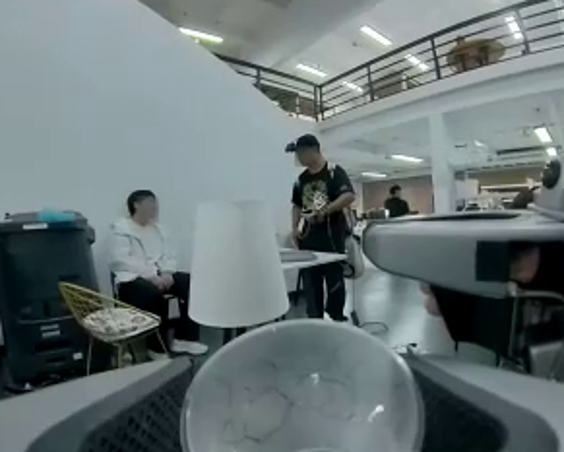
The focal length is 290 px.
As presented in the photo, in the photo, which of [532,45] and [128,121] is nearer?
[128,121]

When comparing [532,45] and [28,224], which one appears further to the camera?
[532,45]

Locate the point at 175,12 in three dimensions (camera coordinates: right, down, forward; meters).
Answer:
(-2.569, -5.076, 5.834)

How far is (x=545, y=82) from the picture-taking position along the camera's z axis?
2541 mm

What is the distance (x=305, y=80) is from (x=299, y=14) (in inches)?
77.66

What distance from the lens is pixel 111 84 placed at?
2125 millimetres

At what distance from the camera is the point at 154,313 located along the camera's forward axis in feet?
5.824

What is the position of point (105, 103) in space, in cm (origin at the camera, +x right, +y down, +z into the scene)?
(-146.2, -100.3, 211.0)

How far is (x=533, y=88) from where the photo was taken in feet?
8.768

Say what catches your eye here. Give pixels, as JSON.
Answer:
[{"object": "clear cup", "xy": [301, 425]}]

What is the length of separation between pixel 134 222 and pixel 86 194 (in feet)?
1.560

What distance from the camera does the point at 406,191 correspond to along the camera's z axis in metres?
7.576

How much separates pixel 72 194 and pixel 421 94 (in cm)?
440.8

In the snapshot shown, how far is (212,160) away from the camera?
9.163 feet

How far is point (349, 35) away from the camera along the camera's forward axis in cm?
642.0

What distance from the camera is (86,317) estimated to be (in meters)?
1.343

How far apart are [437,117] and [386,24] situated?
397.5cm

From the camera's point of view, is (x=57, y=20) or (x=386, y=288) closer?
(x=57, y=20)
